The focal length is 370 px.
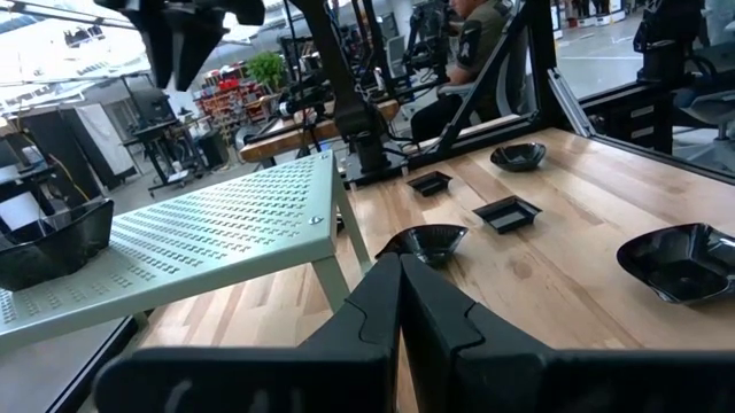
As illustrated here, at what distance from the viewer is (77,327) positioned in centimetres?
25.2

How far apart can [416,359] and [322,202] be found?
21.7 centimetres

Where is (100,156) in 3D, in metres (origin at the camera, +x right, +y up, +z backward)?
(-2.775, 0.549, -3.781)

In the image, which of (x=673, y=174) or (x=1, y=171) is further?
(x=1, y=171)

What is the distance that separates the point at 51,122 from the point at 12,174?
59.8 cm

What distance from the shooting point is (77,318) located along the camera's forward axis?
25.0cm

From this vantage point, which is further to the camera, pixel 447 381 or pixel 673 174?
pixel 673 174

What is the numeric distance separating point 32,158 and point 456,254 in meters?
4.176

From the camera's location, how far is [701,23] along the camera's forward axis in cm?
69.5

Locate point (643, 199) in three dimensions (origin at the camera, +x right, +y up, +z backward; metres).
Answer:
(0.338, 0.013, -0.456)

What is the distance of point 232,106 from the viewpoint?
4.075 m

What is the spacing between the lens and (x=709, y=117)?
760 millimetres

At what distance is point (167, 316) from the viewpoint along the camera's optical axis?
538 millimetres

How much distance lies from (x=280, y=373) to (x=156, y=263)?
0.291 m

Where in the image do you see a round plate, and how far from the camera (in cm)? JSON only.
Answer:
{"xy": [424, 240], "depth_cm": 46.3}

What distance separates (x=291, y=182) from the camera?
14.92 inches

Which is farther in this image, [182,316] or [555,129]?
[555,129]

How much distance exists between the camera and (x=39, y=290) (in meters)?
0.312
